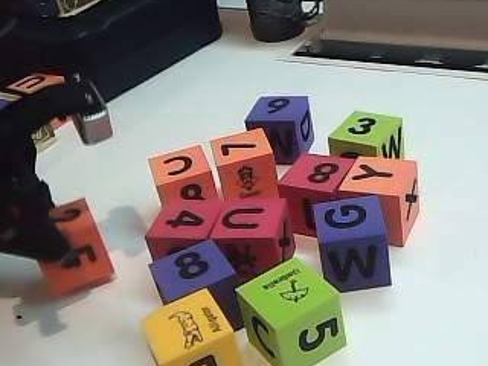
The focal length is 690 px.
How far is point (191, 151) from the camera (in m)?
0.63
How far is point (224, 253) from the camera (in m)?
0.53
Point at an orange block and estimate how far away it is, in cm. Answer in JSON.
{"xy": [243, 154], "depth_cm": 61.0}
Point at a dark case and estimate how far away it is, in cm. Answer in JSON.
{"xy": [128, 37], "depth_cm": 86.0}
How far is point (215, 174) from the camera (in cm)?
68.0
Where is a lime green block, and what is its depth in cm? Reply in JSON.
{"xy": [290, 307], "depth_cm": 44.4}
